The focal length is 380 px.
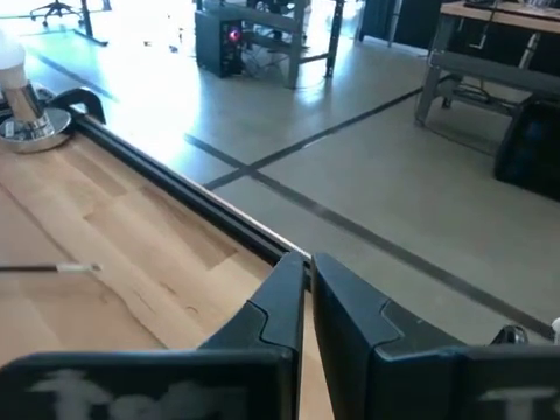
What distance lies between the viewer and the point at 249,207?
1.871 metres

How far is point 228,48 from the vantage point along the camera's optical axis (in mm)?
3305

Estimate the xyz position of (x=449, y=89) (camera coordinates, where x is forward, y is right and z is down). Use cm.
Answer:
(279.7, 125.9, -89.6)

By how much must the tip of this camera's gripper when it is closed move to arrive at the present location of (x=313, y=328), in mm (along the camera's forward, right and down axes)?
(218, 19, 84)

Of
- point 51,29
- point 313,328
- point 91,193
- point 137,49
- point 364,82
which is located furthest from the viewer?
point 51,29

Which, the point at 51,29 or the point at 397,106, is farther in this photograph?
the point at 51,29

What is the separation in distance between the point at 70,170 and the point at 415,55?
4.739 meters

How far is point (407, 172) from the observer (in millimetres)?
2263

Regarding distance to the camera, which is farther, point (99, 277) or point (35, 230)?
point (35, 230)

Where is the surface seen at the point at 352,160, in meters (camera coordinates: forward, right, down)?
(2.333, 0.448, -0.305)

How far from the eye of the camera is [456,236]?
1.809m

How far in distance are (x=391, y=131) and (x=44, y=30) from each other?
4.029m

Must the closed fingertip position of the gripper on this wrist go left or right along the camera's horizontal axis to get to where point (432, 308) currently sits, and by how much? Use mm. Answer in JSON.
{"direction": "right", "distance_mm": 573}

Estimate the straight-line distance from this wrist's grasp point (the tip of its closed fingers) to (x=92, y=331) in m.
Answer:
0.269

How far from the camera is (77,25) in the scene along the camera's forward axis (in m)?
4.346

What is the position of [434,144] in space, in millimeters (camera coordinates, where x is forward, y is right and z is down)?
(2595, 1060, -452)

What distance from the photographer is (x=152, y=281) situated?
0.355 metres

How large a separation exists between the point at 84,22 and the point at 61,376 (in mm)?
4946

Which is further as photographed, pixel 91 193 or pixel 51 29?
pixel 51 29

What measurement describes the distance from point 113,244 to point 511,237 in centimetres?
193.9

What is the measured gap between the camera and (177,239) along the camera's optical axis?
40.4cm

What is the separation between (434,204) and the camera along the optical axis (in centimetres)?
201.2

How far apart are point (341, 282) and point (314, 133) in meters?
2.581

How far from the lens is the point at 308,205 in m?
1.918

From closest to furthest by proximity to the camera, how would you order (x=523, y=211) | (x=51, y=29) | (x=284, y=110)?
(x=523, y=211), (x=284, y=110), (x=51, y=29)

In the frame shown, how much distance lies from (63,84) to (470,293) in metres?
3.184

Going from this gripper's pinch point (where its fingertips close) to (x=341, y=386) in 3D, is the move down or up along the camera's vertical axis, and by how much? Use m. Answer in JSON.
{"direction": "down", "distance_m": 0.019}
